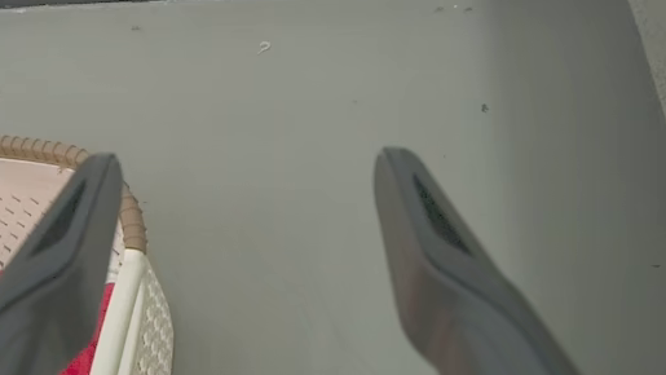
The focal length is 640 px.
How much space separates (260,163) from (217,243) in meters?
0.07

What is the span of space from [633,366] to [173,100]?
0.36 metres

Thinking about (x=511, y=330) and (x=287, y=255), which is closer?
(x=511, y=330)

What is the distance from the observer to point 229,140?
0.49 meters

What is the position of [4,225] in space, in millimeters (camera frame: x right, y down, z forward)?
(-205, 25, 376)

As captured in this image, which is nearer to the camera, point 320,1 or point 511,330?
point 511,330

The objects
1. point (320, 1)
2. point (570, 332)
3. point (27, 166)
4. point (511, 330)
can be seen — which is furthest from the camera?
point (320, 1)

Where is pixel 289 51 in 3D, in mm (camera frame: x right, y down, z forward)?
(-36, -114, 526)

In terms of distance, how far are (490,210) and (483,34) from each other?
6.02 inches

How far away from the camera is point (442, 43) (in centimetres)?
52.0

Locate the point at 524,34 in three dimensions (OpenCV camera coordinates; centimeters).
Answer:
(14.4, -11.9, 51.9)

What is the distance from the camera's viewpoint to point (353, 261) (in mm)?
436

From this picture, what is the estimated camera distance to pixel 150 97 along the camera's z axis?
0.51 meters

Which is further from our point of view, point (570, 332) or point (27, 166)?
point (570, 332)

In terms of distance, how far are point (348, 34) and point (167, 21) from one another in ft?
0.53

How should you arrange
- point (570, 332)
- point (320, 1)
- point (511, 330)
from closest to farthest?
point (511, 330)
point (570, 332)
point (320, 1)

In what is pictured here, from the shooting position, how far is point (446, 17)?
53.2 centimetres

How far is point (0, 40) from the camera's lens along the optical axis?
551mm

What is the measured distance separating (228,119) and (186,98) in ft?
0.14

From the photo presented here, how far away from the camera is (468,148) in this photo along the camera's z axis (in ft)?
1.56

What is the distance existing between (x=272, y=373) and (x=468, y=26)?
1.010 ft

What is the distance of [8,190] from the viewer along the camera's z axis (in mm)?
336

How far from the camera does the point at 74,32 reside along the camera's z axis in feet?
1.81
